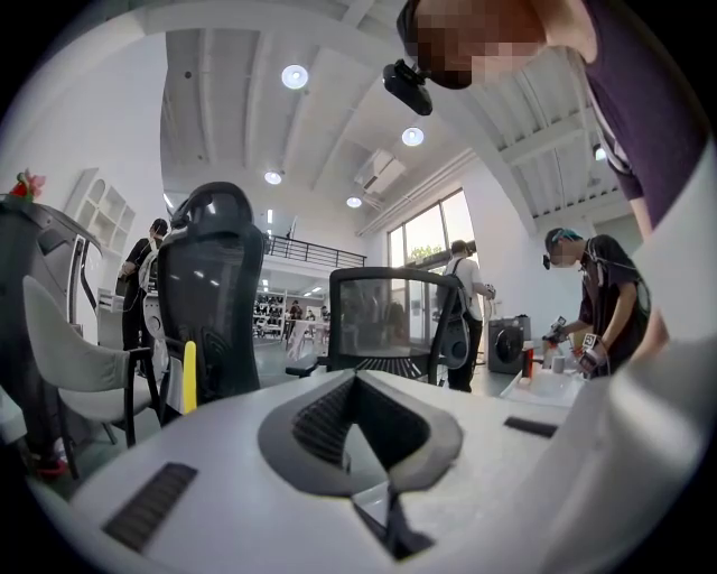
The point at 374,258 is at a depth of 20.9 feet.
The range from the camera to the point at 359,202 is 17.9 feet.
The estimated depth of the point at 264,144 from the camera is 12.5 feet.
The range from the camera to the point at 361,150 is 14.1 feet.
The camera sees the point at 213,301 at a depth of 1.2 feet.
From the viewpoint of this photo, the point at 471,204 is 11.0 feet away.
The photo places the point at 473,195 at a depth of 10.7 feet.
